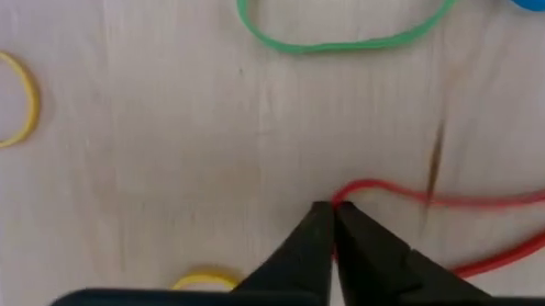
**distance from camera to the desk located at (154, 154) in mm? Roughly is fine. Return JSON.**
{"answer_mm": 96}

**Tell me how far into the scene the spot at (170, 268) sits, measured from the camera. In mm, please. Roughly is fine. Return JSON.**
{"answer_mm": 102}

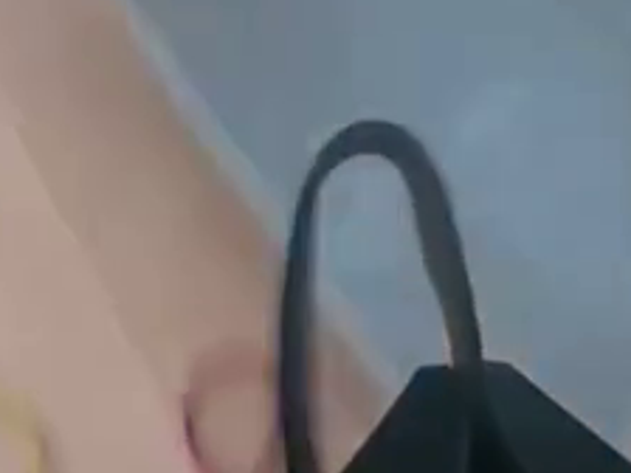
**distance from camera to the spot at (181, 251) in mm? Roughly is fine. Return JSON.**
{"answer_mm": 266}

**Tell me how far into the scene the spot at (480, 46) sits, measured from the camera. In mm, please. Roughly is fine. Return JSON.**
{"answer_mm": 289}

